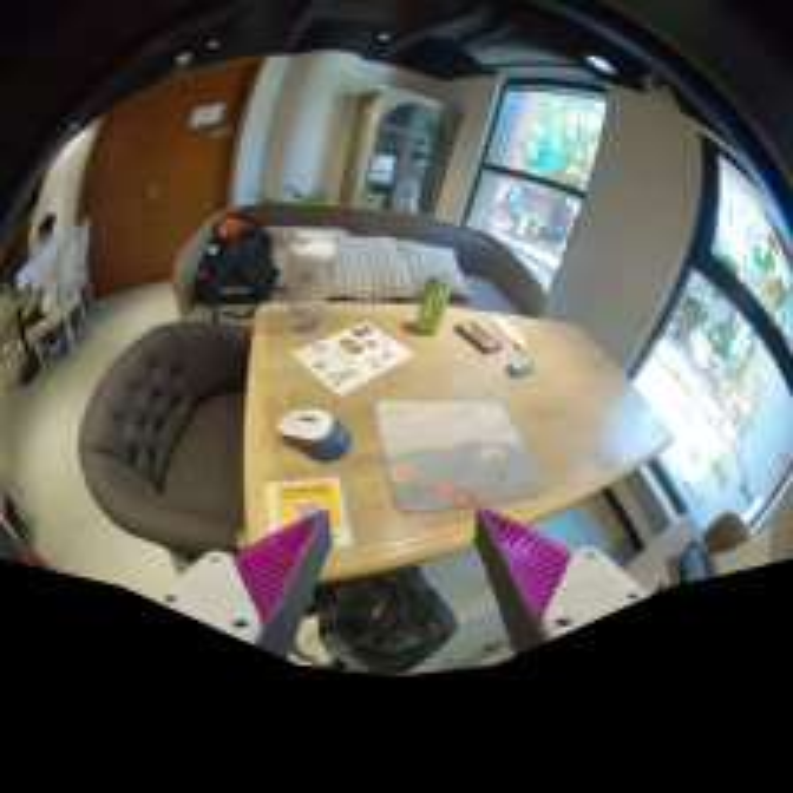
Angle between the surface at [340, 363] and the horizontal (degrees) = 1
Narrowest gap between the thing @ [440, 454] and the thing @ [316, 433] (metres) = 0.059
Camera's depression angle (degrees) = 42
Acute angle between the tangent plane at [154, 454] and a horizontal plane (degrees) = 73
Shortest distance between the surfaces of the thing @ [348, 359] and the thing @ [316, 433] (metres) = 0.097
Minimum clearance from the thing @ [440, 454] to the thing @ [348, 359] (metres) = 0.053
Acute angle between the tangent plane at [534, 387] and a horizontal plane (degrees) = 0
